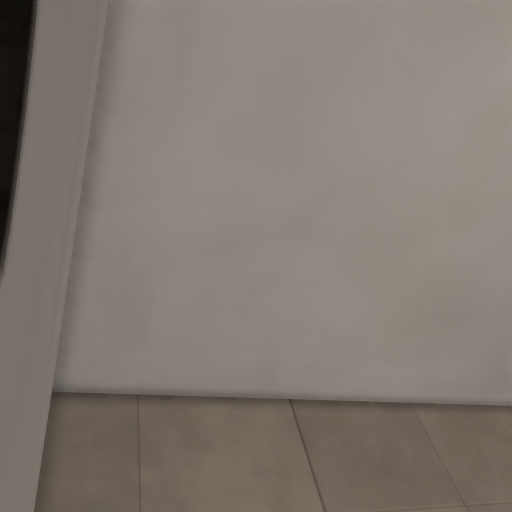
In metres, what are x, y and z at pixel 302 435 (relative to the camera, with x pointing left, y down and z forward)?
(-0.123, 0.473, 1.243)

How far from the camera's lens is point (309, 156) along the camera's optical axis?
2.848 ft

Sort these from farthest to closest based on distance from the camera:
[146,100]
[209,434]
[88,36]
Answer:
[209,434]
[146,100]
[88,36]

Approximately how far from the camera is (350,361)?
1.281 m

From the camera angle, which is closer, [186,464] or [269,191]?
[269,191]

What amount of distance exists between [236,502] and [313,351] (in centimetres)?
39.7

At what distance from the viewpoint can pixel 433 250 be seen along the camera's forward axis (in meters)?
1.087

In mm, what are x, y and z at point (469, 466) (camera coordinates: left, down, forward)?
(-610, 602, 1348)

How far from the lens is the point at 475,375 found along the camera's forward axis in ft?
4.799

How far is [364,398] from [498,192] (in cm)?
71.3

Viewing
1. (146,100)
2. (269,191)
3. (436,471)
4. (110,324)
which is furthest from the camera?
(436,471)

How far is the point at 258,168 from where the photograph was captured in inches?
33.89

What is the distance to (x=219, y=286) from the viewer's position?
3.333ft

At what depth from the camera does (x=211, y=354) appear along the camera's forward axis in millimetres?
1145

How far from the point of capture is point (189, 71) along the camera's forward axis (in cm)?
73.2

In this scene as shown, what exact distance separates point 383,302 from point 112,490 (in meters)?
0.738

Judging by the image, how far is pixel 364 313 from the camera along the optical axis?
117.1cm

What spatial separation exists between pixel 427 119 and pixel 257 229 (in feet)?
1.244

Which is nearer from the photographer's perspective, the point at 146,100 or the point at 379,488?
the point at 146,100

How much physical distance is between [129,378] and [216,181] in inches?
22.12

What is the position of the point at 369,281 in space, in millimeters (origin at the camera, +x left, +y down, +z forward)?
(-266, 60, 1105)

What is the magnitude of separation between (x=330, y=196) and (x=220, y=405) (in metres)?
0.638

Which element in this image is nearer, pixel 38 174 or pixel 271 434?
pixel 38 174
